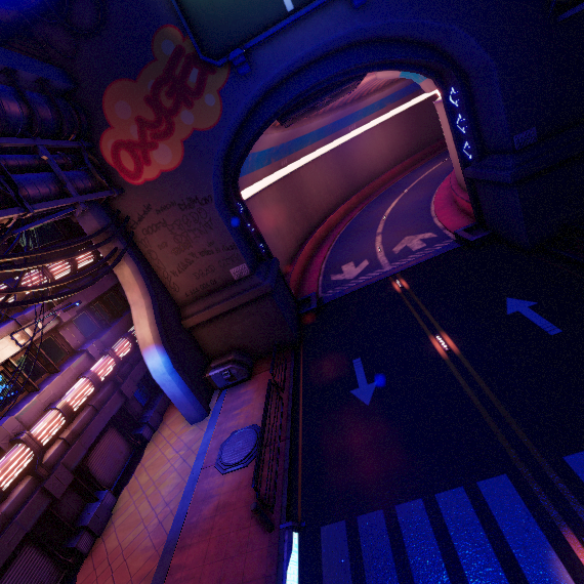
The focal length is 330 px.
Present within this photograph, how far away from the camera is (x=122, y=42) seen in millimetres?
13346

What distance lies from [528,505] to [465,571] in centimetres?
200

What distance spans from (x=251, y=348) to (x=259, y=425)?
535 centimetres

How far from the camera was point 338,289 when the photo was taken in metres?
22.3

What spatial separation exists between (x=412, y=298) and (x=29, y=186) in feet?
54.3

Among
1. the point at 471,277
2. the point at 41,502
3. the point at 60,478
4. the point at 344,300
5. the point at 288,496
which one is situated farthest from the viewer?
the point at 344,300

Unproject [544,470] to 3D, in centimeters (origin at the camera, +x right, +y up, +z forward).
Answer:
(597, -422, 767)

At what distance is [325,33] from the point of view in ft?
42.5

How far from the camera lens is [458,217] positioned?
76.1 ft

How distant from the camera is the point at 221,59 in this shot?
41.9ft

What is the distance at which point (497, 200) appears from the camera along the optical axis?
16519 mm

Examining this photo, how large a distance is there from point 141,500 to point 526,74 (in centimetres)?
2300

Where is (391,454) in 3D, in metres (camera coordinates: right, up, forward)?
(3.02, -4.90, 9.87)

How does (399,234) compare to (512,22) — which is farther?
(399,234)

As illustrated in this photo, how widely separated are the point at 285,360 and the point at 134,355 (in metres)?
8.45

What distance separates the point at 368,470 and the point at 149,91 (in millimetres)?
16707

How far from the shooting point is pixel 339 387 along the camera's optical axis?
1358cm

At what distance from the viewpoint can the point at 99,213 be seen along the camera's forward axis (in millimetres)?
14619

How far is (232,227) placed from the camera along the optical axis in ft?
55.0

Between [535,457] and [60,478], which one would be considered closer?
[535,457]

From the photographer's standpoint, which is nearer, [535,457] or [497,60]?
[535,457]

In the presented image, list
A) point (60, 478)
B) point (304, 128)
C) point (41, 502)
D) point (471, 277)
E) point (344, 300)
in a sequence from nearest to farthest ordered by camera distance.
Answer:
point (41, 502), point (60, 478), point (471, 277), point (344, 300), point (304, 128)

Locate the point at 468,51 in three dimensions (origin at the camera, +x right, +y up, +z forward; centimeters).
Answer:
(749, 1017, 1369)
